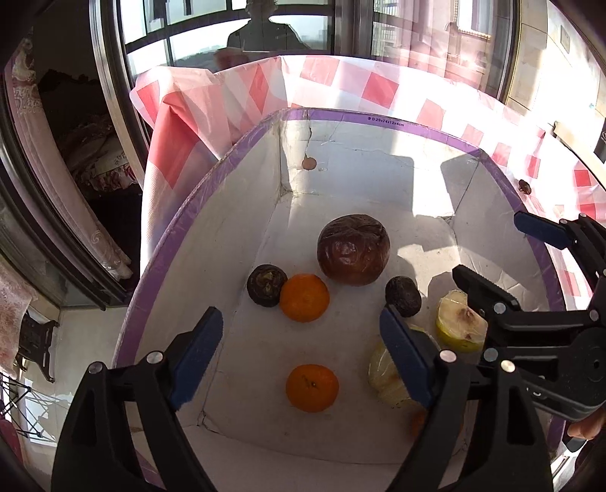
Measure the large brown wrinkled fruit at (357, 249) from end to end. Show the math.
Actual size ≈ 6.3 cm
Edges: (317, 249), (389, 249)
Size in pixels = 389 − 317 = 72 px
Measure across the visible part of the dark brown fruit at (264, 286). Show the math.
Actual size ≈ 3.9 cm
Edges: (258, 304), (272, 265)
Size in pixels = √((272 − 258)² + (304 − 265)²) = 41 px
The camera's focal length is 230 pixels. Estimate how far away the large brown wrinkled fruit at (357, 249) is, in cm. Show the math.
Depth = focal length × actual size ÷ size in pixels = 230 × 6.3 ÷ 72 = 20.1 cm
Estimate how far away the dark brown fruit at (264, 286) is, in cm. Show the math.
Depth = focal length × actual size ÷ size in pixels = 230 × 3.9 ÷ 41 = 21.9 cm
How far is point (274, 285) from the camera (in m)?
0.20
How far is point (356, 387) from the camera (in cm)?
16.7
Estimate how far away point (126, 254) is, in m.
1.04
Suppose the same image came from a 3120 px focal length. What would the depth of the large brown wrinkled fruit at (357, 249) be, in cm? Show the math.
Depth = focal length × actual size ÷ size in pixels = 3120 × 6.3 ÷ 72 = 273.0 cm
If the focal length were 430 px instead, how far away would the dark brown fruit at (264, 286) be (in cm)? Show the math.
Depth = focal length × actual size ÷ size in pixels = 430 × 3.9 ÷ 41 = 40.9 cm
